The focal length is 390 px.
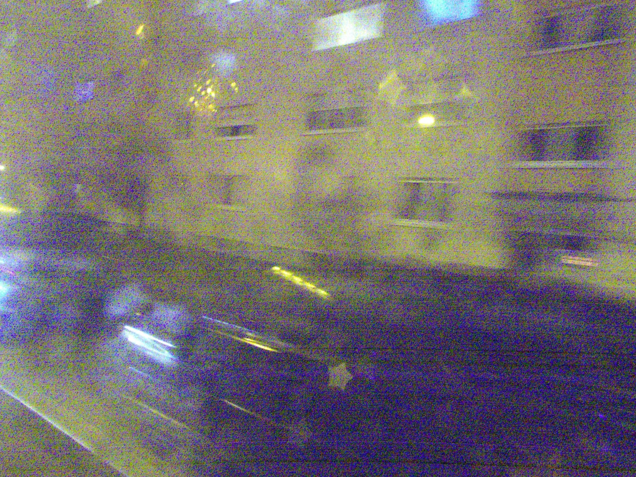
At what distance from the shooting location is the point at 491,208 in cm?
903

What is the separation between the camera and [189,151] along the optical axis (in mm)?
17751

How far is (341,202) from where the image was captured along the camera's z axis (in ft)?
41.9

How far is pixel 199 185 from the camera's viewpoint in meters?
17.2

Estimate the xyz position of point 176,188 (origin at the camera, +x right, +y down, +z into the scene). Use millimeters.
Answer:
(-6571, -2228, 18450)

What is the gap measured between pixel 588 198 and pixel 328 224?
7187 millimetres

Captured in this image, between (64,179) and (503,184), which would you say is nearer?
(503,184)

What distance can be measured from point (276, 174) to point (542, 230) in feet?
29.1

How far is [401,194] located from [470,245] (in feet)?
8.48

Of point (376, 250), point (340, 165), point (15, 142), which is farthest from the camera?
point (15, 142)

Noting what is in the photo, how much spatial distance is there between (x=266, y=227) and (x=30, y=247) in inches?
402

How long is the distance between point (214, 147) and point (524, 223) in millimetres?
12295

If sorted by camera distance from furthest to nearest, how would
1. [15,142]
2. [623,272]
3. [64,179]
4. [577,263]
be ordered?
[64,179]
[15,142]
[577,263]
[623,272]

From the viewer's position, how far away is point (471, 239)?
10.3 meters

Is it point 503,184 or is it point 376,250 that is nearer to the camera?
point 503,184

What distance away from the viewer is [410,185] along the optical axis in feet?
38.1

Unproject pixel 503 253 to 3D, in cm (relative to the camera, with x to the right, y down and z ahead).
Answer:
(485, 38, 1012)

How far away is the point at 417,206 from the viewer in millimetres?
11762

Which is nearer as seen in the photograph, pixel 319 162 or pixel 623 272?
pixel 623 272

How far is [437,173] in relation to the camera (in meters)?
11.0

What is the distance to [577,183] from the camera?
9.24 meters

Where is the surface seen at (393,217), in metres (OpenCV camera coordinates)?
(2.26, -0.59, 11.70)

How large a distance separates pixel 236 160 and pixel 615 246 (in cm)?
1266
